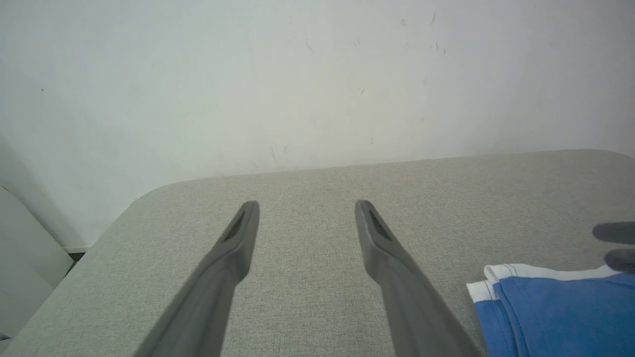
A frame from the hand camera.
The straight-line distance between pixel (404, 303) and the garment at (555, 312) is 20.3 cm.
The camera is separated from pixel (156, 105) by 59.2 cm.
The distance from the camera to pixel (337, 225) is 34.2 cm.
